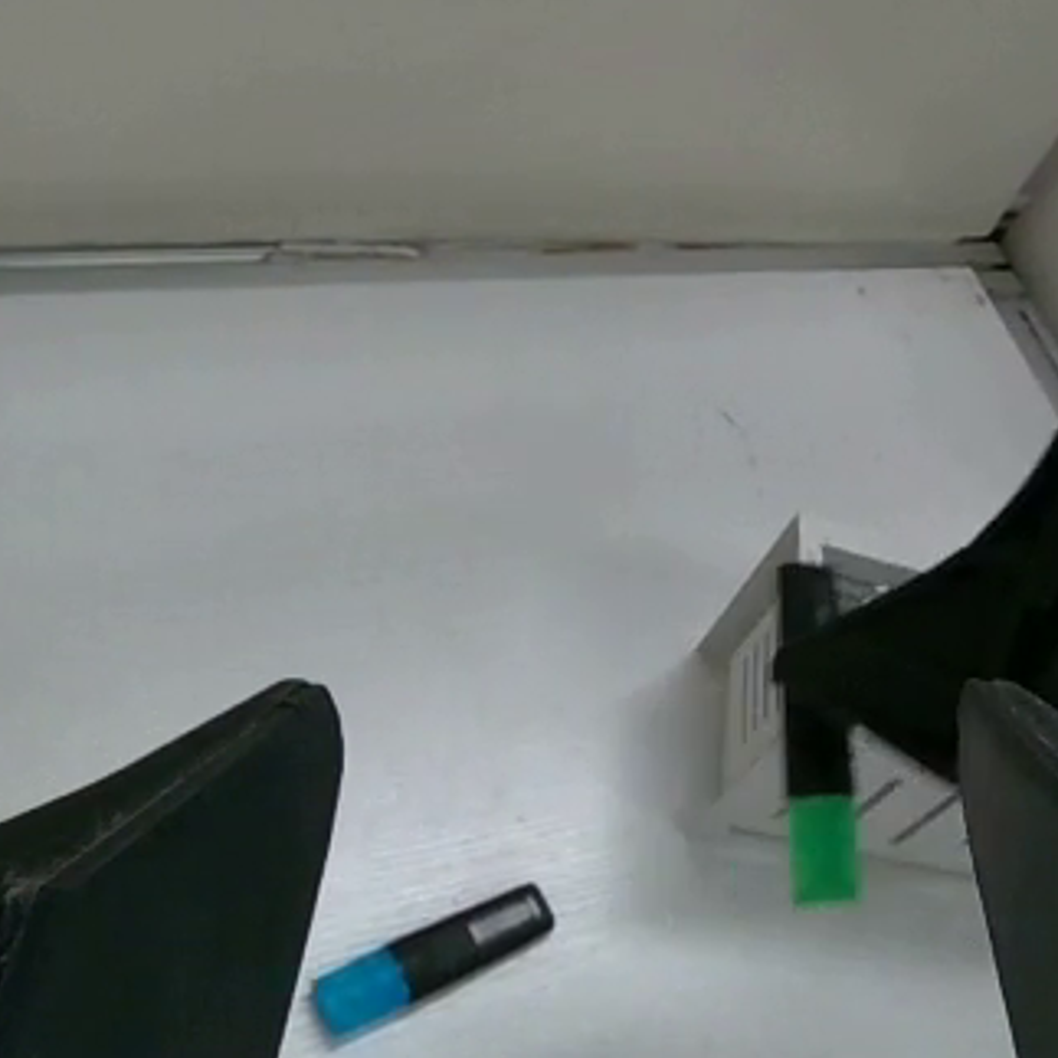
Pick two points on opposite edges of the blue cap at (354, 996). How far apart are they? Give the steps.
True size ≈ 3.5 cm
Opposite edges: (318, 1015), (400, 974)
Apparent size = √((400 - 318)² + (1015 - 974)²) = 92 px
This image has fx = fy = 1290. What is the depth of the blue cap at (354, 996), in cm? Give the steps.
Distance = focal length · true size / apparent size = 1290 · 3.5 / 92 = 49.1 cm
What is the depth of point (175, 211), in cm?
68.2
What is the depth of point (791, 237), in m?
0.906
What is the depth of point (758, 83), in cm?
76.7
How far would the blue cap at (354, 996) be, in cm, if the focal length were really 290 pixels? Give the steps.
Distance = focal length · true size / apparent size = 290 · 3.5 / 92 = 11.0 cm
